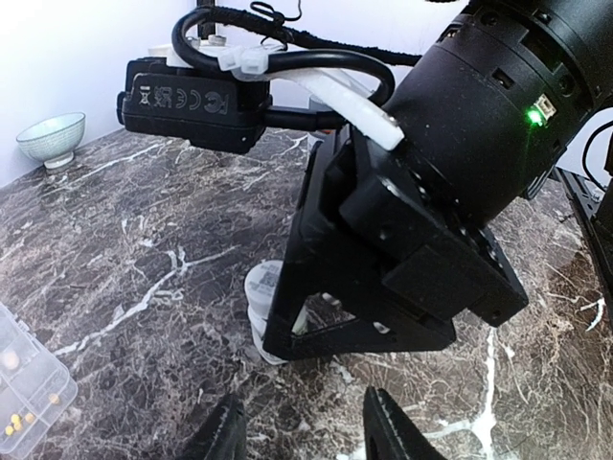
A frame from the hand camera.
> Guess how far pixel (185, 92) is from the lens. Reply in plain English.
That's 90 millimetres.
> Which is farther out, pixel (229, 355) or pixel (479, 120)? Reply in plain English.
Pixel (229, 355) is deeper.
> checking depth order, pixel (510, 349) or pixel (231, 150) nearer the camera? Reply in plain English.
Pixel (231, 150) is closer to the camera.
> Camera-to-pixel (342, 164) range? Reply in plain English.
Depth: 92 millimetres.
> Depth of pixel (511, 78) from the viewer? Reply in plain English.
Around 68 millimetres.
